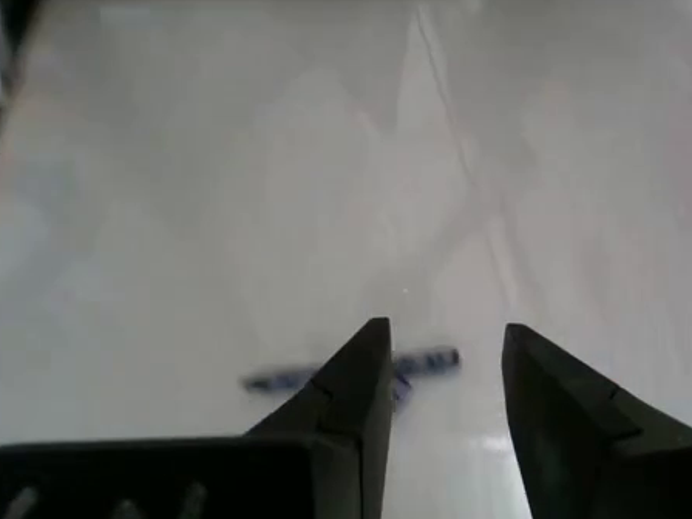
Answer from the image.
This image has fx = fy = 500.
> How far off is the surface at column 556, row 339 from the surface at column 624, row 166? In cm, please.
12.3
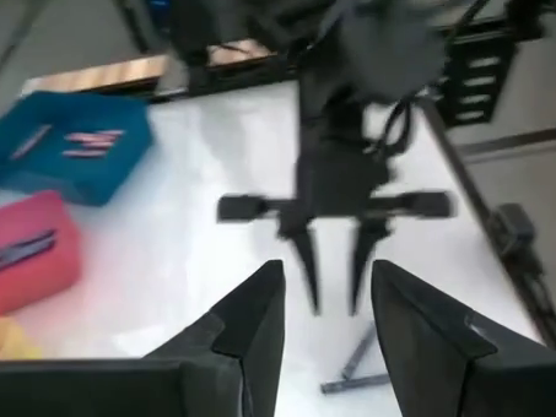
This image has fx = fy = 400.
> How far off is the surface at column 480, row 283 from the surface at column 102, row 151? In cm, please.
60.6
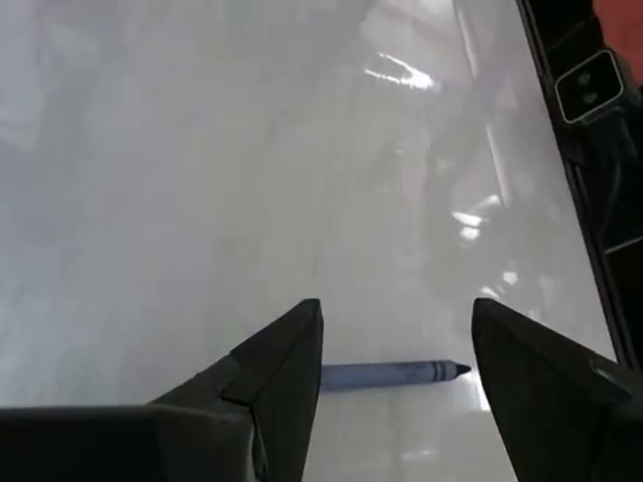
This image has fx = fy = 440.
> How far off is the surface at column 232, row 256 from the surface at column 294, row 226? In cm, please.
3.3
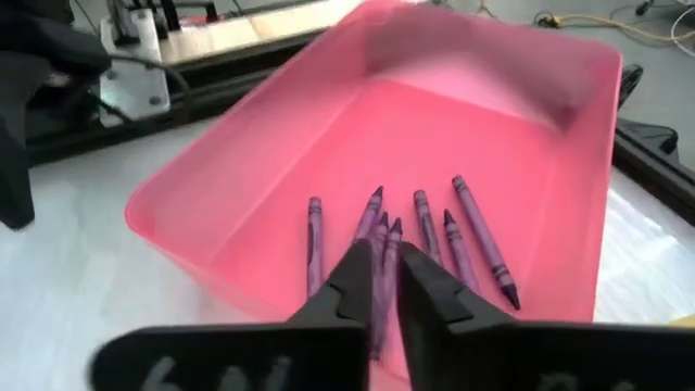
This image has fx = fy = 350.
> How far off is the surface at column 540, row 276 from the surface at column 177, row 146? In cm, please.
28.1
